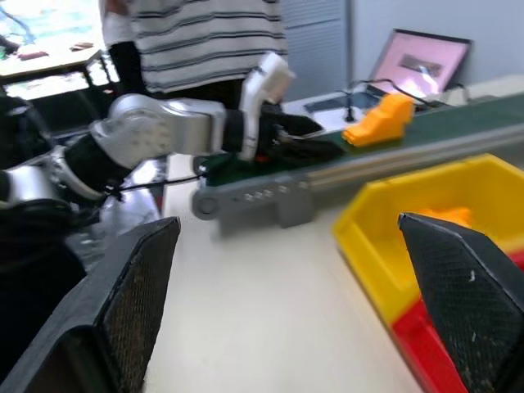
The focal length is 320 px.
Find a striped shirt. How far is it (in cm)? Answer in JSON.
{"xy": [193, 42], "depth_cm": 86.0}
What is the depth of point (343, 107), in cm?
81.7
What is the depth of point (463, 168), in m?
0.32
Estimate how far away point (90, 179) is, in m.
0.36
